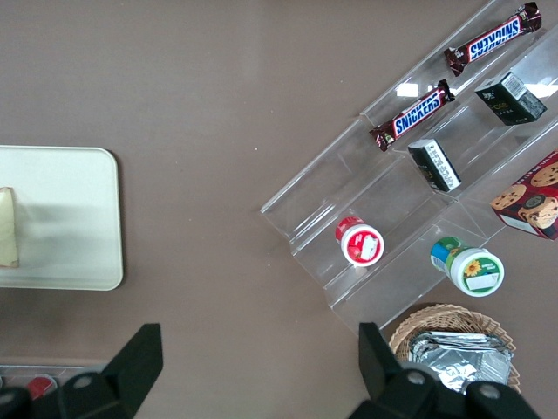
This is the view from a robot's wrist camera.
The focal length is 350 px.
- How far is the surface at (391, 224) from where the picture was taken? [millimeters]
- ~606 millimetres
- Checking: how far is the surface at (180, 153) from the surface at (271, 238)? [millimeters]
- ~219 millimetres
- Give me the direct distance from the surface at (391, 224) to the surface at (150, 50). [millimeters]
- ~502 millimetres
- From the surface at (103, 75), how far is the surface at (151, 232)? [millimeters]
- ~277 millimetres
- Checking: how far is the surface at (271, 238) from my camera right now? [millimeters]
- ~619 millimetres
